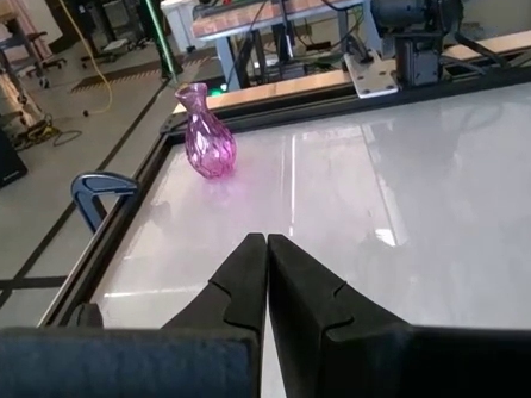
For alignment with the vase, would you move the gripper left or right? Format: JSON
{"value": "left"}

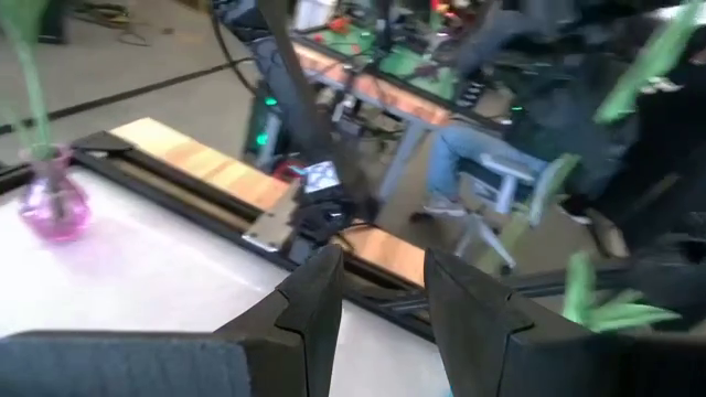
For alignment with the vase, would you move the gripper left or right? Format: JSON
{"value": "left"}

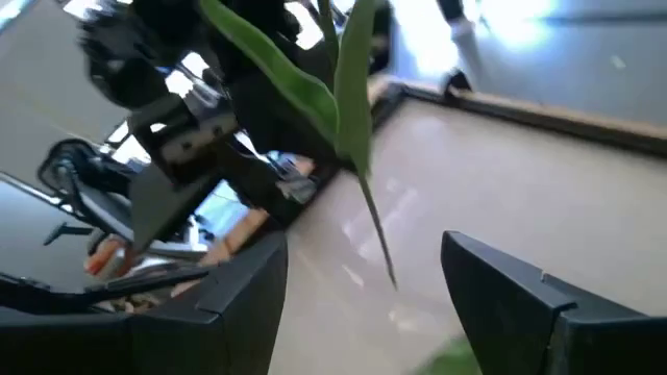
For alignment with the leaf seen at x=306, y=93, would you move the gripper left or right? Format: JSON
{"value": "left"}

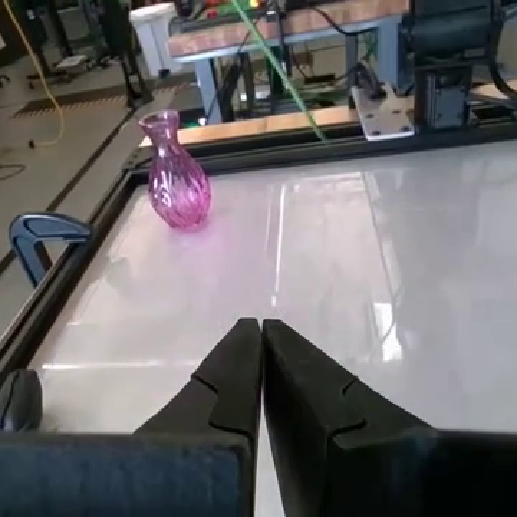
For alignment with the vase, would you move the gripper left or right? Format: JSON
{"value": "left"}

